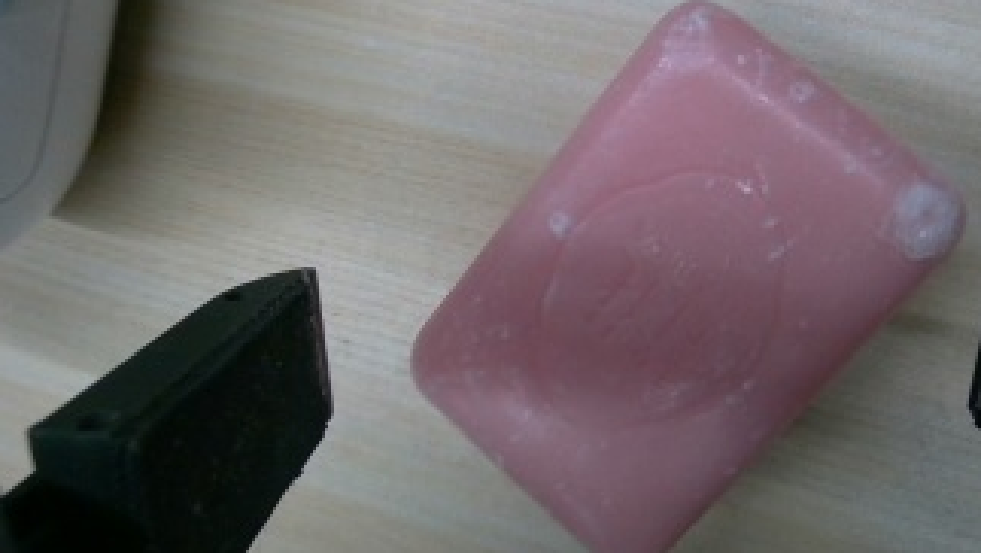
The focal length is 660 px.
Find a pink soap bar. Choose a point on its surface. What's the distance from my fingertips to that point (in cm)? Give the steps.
Where the fingertips would meet: pixel (640, 287), depth ≈ 11.2 cm
Pink soap bar: pixel (730, 226), depth ≈ 9.5 cm
Ahead = object depth - fingertip depth = 9.5 - 11.2 = -1.7 cm
Right of the fingertips ≈ 1.2 cm
Down from the fingertips ≈ -1.0 cm
Straight-line distance = sqrt(ahead^2 + right^2 + down^2) = sqrt((-1.7)^2 + 1.2^2 + (-1.0)^2) = 2.3 cm
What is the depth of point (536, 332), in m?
0.10
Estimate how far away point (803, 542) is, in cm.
12.5
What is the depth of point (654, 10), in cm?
12.3
